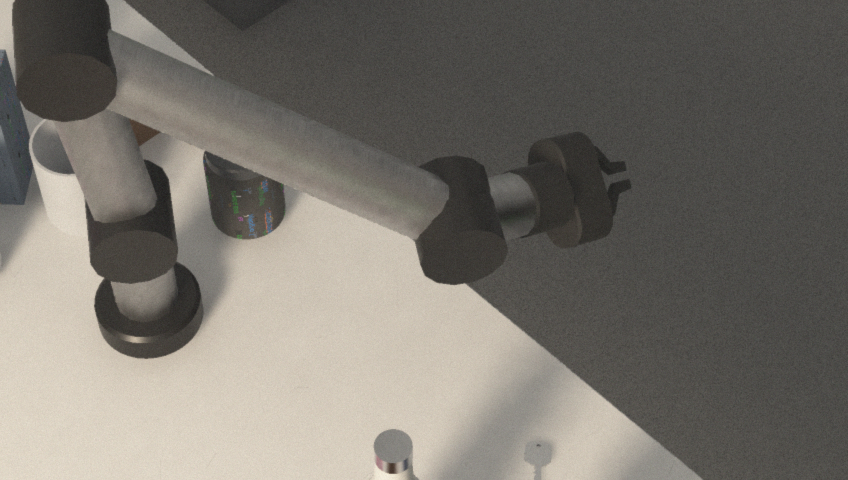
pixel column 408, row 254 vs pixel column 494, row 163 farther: pixel column 494, row 163
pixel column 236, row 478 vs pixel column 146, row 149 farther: pixel column 146, row 149
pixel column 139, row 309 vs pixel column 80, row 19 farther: pixel column 139, row 309
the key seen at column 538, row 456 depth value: 153 cm
